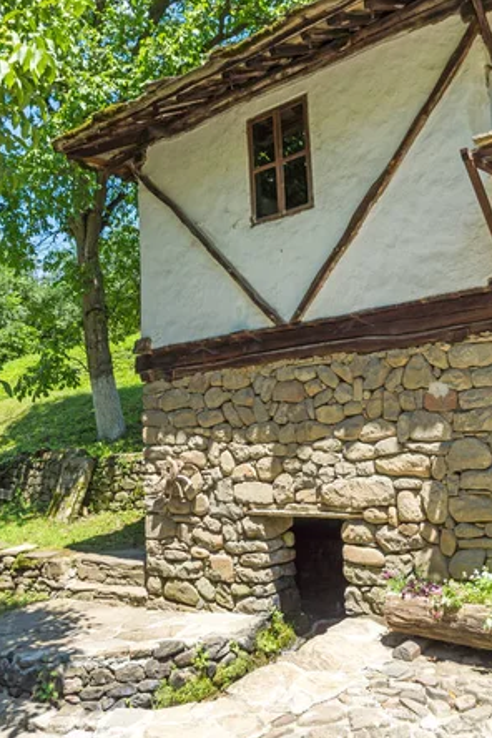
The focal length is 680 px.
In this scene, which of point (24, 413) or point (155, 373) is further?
point (24, 413)

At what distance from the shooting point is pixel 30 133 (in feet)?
14.4

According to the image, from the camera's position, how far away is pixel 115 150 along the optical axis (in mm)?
7476

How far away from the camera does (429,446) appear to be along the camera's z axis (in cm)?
517

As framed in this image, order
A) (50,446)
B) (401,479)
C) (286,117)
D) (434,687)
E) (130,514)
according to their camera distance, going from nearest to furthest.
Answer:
1. (434,687)
2. (401,479)
3. (286,117)
4. (130,514)
5. (50,446)

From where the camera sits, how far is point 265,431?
248 inches

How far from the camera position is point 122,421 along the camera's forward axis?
39.5 feet

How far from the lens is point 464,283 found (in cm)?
497

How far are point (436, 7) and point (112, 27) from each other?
783 centimetres

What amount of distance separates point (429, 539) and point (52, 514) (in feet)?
23.0

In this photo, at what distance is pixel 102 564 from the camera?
26.0ft

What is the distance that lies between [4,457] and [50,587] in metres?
5.43

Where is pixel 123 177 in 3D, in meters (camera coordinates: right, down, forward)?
(-1.47, -2.31, 8.02)

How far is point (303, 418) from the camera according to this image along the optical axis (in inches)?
237

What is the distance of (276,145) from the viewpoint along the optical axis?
629 centimetres

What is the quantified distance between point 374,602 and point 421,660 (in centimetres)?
83

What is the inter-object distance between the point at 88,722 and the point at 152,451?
287cm

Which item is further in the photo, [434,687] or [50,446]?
[50,446]

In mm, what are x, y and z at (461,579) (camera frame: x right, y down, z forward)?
(1551, 1507, 4977)

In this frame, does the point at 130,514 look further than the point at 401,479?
Yes

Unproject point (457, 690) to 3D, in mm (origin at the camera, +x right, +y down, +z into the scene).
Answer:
(1269, 1917, 4183)

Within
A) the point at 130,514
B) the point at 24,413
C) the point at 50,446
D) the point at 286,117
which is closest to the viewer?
the point at 286,117

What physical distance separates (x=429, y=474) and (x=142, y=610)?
351 cm
